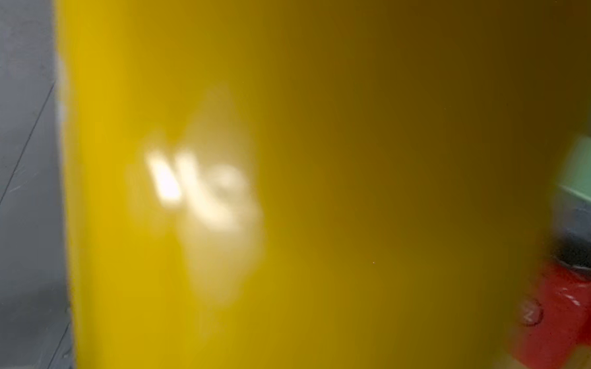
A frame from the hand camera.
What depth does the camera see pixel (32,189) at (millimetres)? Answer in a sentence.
Measured from the camera, pixel (32,189) is 565 mm away.

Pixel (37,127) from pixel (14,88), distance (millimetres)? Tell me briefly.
Straight-line distance, pixel (37,127) to pixel (14,88): 58 mm.

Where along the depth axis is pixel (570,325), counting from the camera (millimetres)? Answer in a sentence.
The scene depth at pixel (570,325) is 346 mm.

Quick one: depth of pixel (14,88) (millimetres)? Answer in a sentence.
Pixel (14,88) has a depth from the camera of 490 mm.

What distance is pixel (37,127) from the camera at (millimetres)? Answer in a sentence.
The camera's distance to pixel (37,127) comes out to 531 mm.

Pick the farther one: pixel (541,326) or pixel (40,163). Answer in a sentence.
Between pixel (541,326) and pixel (40,163), the more distant from the lens is pixel (40,163).

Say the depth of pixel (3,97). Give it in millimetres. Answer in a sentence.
The z-distance from the camera to pixel (3,97) is 486 mm.

